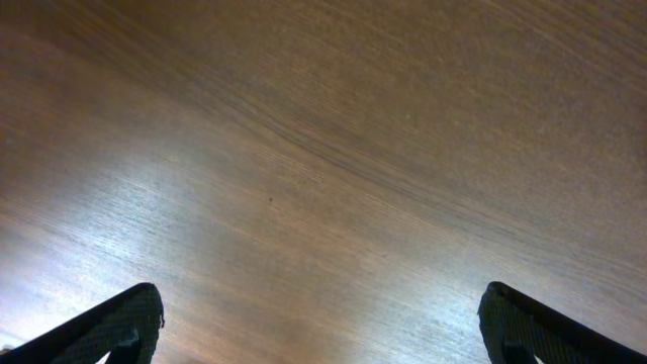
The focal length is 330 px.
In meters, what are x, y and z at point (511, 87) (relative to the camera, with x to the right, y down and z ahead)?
(0.154, -0.079, 0.270)

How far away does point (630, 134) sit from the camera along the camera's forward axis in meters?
0.274

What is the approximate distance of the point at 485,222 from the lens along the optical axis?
1.018 ft

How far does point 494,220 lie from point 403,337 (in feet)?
0.534

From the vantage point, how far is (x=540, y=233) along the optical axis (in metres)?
0.309

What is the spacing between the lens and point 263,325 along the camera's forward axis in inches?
14.69

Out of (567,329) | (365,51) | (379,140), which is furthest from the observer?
(379,140)

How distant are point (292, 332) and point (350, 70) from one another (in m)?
0.288

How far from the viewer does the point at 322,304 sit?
357mm

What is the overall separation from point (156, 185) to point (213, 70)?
131 mm

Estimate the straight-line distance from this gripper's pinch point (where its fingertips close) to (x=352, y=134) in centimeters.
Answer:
21.4

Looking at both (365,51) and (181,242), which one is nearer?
(365,51)

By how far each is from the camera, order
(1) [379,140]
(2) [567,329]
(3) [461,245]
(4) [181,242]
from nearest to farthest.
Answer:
(2) [567,329], (1) [379,140], (3) [461,245], (4) [181,242]

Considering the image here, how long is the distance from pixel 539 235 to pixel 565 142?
9.0 centimetres

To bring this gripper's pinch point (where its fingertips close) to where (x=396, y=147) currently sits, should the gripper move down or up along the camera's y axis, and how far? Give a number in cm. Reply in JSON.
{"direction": "up", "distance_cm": 6.6}

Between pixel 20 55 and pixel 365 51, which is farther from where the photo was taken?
pixel 20 55

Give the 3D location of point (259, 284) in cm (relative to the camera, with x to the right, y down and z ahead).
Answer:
(-7.2, 11.0, 35.6)

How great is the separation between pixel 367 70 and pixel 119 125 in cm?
23.7

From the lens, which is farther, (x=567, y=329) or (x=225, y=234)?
(x=225, y=234)

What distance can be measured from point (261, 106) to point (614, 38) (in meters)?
0.288

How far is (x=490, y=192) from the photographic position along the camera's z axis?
0.985 feet

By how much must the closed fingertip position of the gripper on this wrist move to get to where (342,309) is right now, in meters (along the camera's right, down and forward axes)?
(0.019, 0.105, 0.262)

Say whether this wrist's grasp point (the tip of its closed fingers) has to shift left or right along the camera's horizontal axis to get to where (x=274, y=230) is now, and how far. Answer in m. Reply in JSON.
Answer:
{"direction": "left", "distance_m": 0.050}

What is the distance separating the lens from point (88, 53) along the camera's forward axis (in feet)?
0.954

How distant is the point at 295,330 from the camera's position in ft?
1.220

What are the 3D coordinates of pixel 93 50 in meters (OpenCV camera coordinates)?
(-0.207, -0.118, 0.289)

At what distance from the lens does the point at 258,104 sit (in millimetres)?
292
